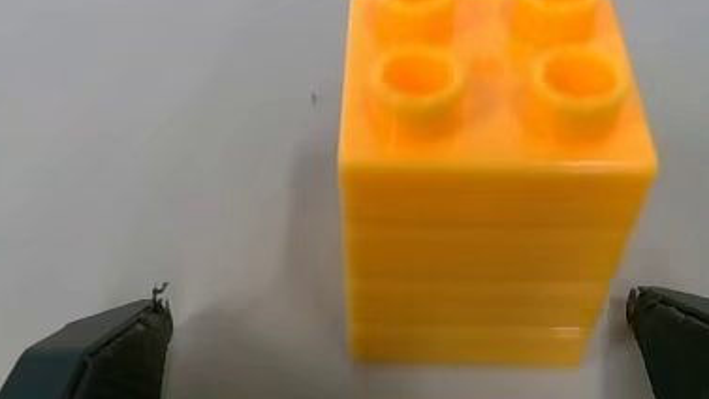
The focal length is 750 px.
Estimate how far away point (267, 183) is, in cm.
11.8
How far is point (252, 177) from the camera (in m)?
0.119
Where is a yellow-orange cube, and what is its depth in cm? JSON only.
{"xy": [499, 166], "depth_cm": 7.4}
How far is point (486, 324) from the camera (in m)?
0.091
